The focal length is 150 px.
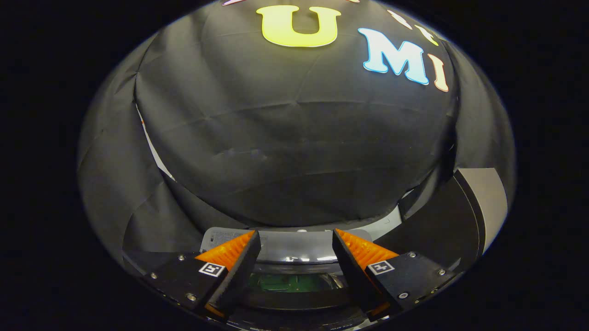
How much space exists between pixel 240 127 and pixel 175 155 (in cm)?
28.4

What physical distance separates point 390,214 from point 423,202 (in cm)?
31.7

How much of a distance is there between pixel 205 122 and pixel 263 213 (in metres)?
0.624

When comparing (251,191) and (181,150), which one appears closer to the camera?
(181,150)

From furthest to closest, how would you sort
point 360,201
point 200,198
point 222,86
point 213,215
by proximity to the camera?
point 360,201
point 213,215
point 200,198
point 222,86

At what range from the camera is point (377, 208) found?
98.1cm

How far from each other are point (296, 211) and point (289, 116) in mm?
603

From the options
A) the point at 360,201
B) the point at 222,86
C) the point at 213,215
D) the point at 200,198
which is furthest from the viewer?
the point at 360,201

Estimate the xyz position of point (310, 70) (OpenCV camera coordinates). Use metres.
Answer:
(0.043, -0.408, 0.410)

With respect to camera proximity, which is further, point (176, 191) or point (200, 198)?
point (200, 198)

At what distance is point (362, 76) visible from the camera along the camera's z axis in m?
0.428

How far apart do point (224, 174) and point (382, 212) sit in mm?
1149

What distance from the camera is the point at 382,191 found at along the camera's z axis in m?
0.848

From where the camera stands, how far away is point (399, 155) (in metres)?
0.670

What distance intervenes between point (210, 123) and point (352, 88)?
1.768ft

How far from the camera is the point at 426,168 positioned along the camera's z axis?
0.762 meters

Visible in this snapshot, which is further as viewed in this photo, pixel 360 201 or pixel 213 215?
pixel 360 201

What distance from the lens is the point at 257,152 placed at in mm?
563

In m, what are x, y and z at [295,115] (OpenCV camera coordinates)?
(-0.011, -0.235, 0.516)

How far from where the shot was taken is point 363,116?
21.26 inches

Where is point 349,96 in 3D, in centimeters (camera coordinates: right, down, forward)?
(19.7, -33.2, 48.7)

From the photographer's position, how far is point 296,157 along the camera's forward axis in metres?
0.621

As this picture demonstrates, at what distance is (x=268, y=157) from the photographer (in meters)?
0.590
